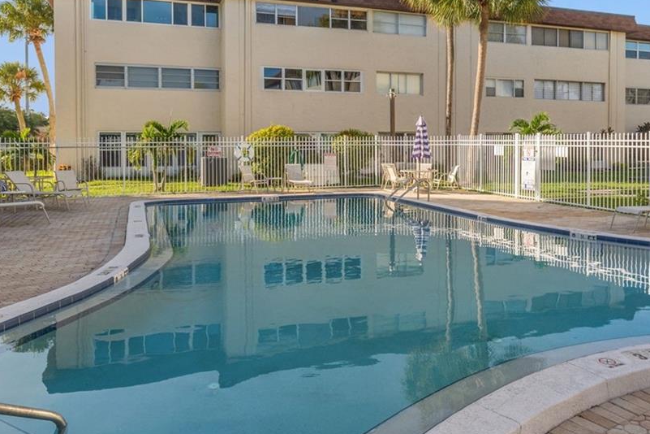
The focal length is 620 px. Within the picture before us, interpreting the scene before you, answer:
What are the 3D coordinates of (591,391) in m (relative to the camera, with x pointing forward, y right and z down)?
(3.90, 1.68, 1.07)

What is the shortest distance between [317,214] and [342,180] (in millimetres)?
7787

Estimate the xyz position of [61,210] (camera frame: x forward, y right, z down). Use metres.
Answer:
(16.14, -6.48, -0.25)

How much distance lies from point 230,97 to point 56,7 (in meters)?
7.52

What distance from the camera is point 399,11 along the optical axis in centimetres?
2826

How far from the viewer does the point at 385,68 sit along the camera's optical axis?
93.2ft

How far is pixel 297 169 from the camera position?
2138 centimetres

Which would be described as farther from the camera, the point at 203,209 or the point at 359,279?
the point at 203,209

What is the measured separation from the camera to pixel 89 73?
2547 cm

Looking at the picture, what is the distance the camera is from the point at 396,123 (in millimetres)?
28842

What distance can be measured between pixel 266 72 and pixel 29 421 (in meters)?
23.6

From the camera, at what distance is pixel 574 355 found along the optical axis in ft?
17.0

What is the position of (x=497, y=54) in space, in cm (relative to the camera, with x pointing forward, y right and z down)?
(2972, 857, -805)

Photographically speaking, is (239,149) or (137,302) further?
(239,149)

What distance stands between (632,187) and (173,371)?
1948 centimetres

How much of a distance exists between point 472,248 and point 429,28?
20.5 m

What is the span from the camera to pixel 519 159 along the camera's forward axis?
18175 millimetres

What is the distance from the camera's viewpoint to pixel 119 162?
2680cm

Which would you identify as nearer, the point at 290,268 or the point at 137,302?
the point at 137,302

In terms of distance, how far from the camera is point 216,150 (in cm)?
2446

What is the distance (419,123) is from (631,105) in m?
18.4

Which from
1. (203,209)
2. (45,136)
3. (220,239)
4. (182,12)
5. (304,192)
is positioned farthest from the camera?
(45,136)

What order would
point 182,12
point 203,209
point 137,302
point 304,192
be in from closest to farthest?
point 137,302 → point 203,209 → point 304,192 → point 182,12
